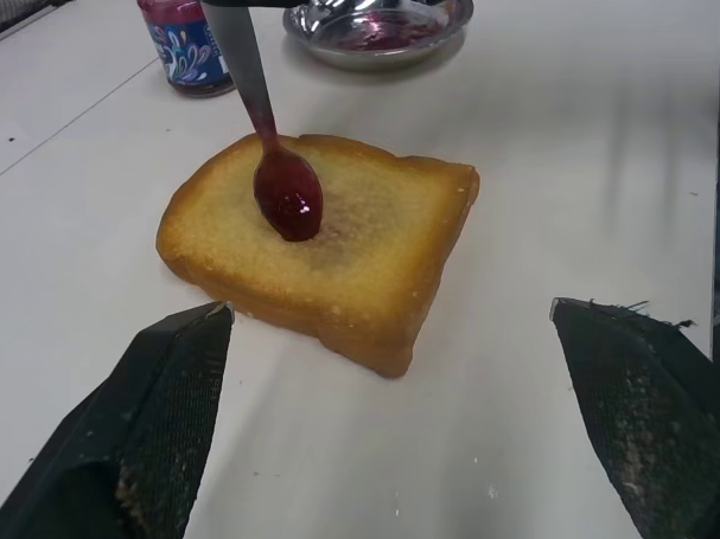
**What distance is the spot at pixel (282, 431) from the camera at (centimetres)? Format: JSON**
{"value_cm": 17.5}

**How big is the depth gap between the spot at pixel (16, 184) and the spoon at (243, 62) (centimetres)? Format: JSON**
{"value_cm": 11.0}

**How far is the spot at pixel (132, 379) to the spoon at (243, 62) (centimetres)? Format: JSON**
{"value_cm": 13.8}

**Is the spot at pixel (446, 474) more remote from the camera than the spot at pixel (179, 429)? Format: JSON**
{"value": true}

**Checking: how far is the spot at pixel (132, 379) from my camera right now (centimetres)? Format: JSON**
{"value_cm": 6.5}

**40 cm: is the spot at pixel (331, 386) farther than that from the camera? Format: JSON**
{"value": false}

